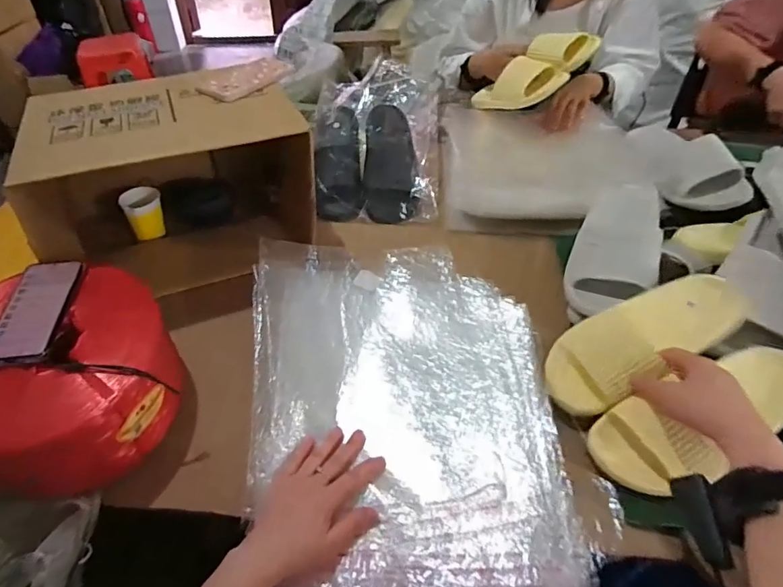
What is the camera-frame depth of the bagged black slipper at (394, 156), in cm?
93.0
